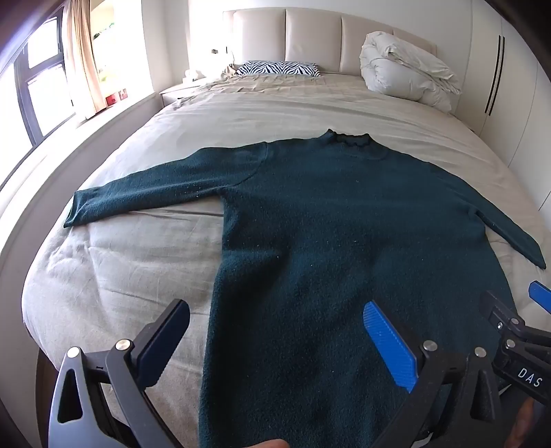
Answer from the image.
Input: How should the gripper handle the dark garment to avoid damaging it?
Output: Pinch the fabric gently and lift slowly.
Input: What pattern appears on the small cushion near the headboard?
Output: Black-and-white zebra-like stripes
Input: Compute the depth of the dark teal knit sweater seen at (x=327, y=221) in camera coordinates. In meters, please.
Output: 0.259 m.
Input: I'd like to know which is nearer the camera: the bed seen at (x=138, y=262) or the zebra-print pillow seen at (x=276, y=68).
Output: The bed.
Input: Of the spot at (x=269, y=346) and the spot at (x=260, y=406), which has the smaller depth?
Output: The spot at (x=260, y=406).
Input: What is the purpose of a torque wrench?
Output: A torque wrench is used to tighten fasteners to a specified torque.
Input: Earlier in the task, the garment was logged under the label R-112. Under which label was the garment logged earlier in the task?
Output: R-112
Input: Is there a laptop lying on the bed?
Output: No, there is not.
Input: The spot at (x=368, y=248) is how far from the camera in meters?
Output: 0.226 m.
